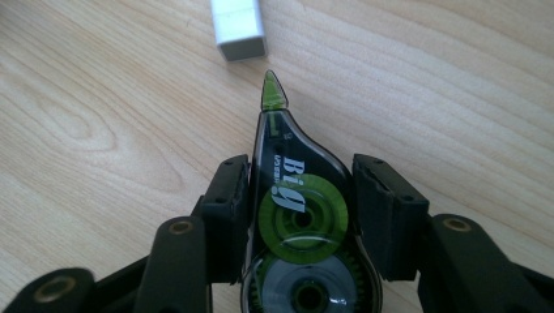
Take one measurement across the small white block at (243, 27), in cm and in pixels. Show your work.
Real size ~ 1.9 cm
Endpoints: (214, 32), (262, 24)
Size in the image = sqrt((262 - 214)**2 + (32 - 24)**2) = 49 px
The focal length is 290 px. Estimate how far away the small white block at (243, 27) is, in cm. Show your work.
Depth = focal length * real size / size in the image = 290 * 1.9 / 49 = 11.2 cm
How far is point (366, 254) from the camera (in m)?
0.08
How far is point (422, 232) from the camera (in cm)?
6.7
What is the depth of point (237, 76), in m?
0.13
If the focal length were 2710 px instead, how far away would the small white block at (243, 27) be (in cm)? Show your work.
Depth = focal length * real size / size in the image = 2710 * 1.9 / 49 = 105.1 cm
